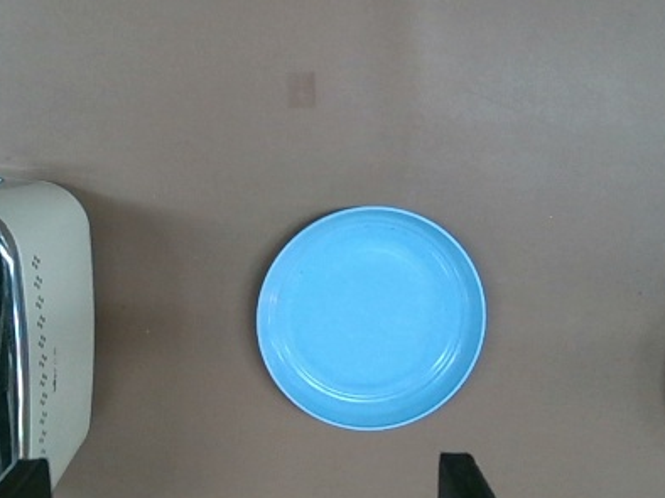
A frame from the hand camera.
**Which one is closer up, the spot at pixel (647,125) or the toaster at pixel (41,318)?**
Should be the toaster at pixel (41,318).

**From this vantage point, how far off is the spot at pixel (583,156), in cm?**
Estimated at 59.2 cm.

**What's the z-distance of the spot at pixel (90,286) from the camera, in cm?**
The depth is 53.2 cm.

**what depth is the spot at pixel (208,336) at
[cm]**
It's roughly 58.1 cm from the lens.

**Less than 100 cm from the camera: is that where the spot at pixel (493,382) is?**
yep

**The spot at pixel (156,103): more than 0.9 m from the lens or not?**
nope

